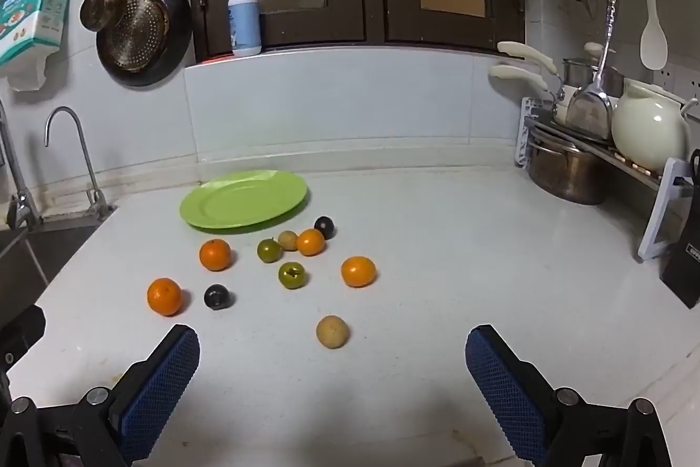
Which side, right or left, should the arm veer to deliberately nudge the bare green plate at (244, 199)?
left
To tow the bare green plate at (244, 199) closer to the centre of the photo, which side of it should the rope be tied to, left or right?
right
